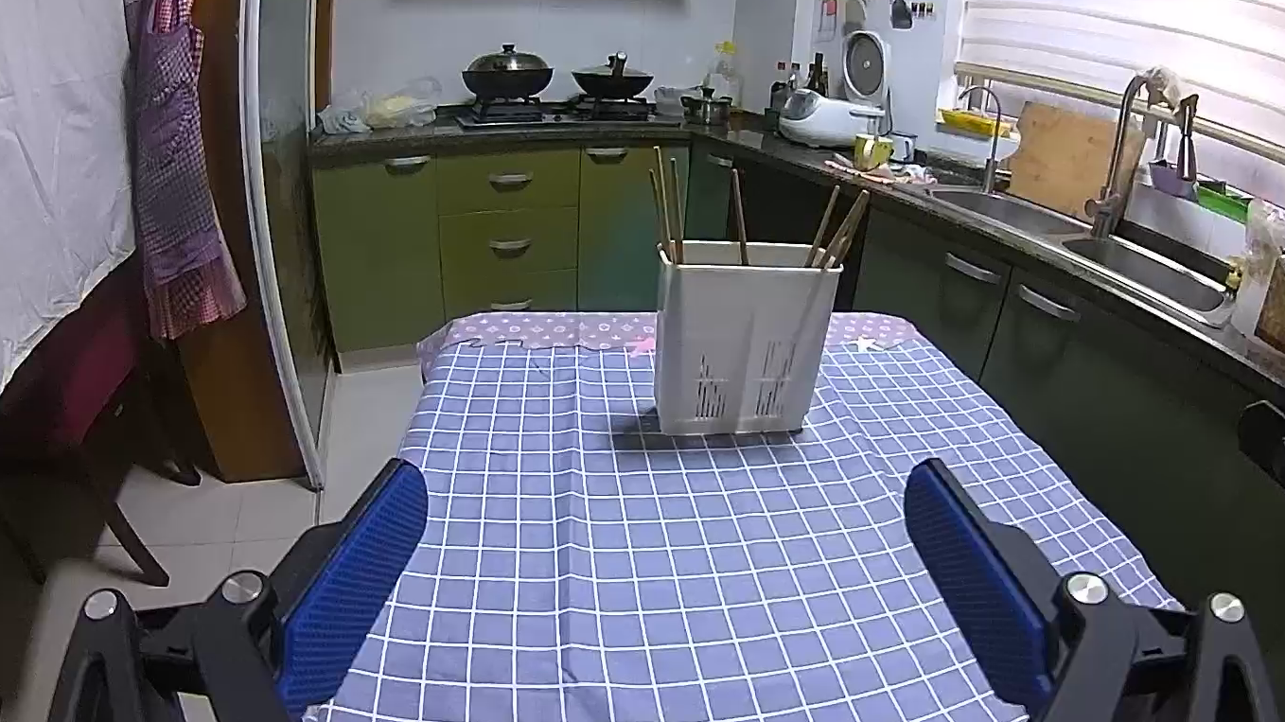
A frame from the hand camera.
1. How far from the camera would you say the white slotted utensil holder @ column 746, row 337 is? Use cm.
46.6 cm.
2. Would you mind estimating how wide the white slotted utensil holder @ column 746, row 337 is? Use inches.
5.6 in.
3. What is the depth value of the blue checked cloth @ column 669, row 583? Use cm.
34.9 cm.
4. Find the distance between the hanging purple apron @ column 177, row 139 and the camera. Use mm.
822 mm.
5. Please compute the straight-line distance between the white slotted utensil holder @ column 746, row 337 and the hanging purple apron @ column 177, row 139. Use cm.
115.1 cm.
